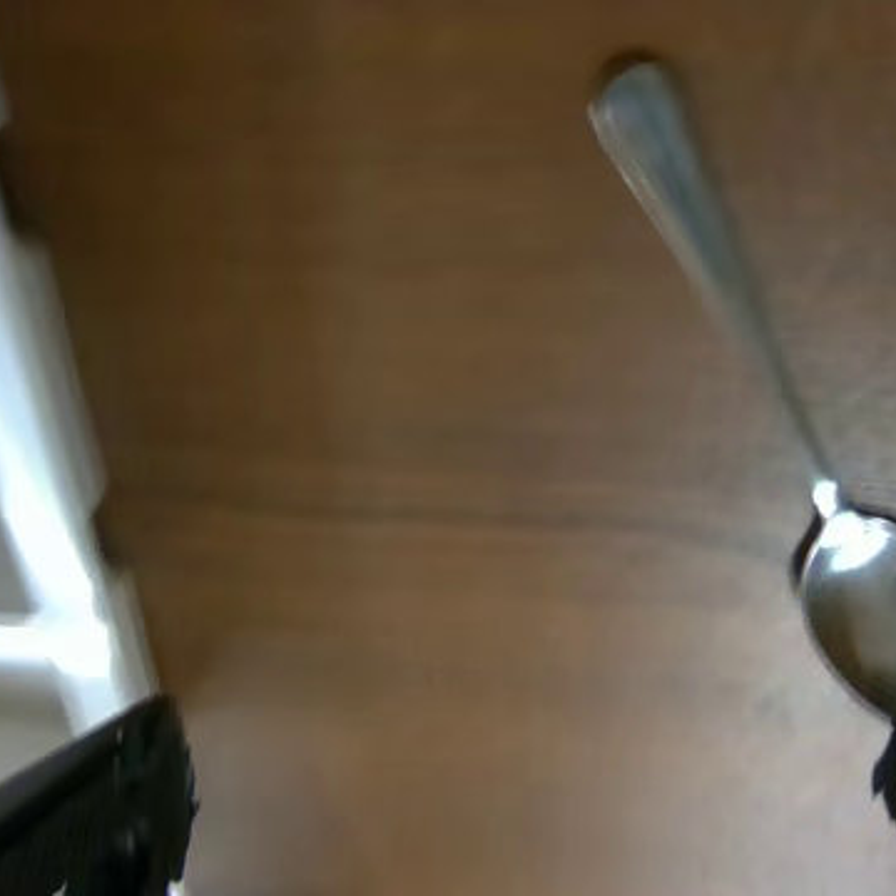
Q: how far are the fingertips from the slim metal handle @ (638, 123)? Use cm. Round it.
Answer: Around 14 centimeters to the slim metal handle @ (638, 123).
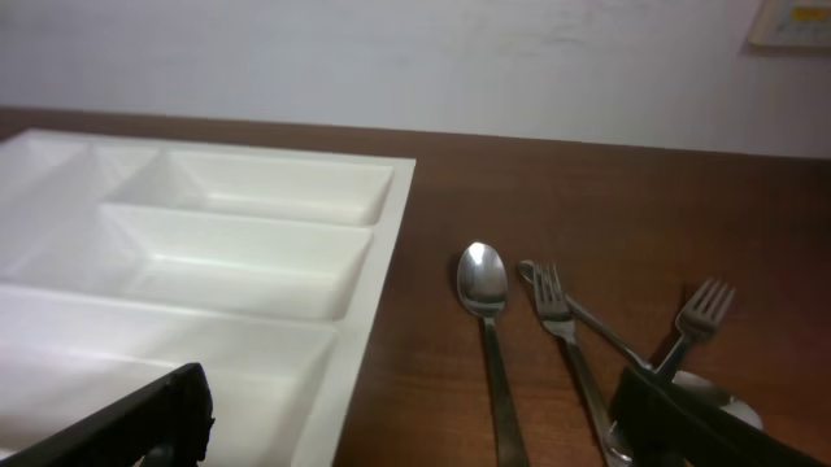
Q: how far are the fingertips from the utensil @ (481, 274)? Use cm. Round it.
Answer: Around 25 centimeters to the utensil @ (481, 274).
